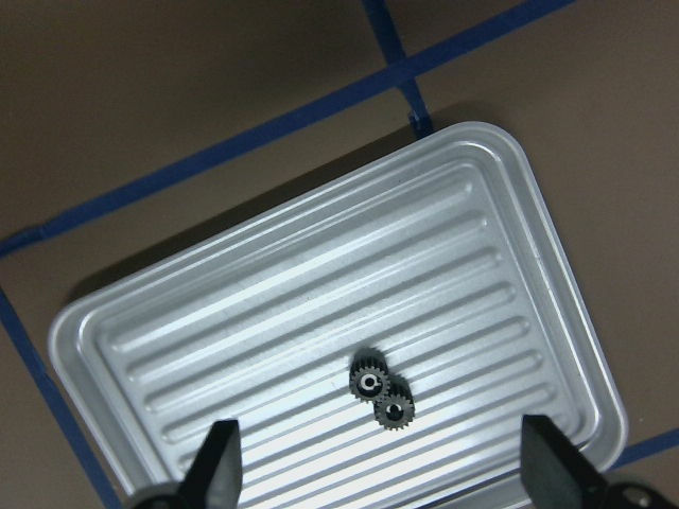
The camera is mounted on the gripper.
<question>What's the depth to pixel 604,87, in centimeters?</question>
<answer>Looks like 23.9 cm.</answer>
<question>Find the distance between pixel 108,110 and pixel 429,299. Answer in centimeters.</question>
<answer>Just about 18.8 cm.</answer>
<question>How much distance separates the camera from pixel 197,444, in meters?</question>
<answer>I'd say 0.274 m.</answer>
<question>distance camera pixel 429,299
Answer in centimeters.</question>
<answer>Pixel 429,299 sits about 25.7 cm away.</answer>
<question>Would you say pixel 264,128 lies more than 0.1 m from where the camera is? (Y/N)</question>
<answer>Y</answer>
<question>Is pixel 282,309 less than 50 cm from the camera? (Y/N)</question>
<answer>Y</answer>
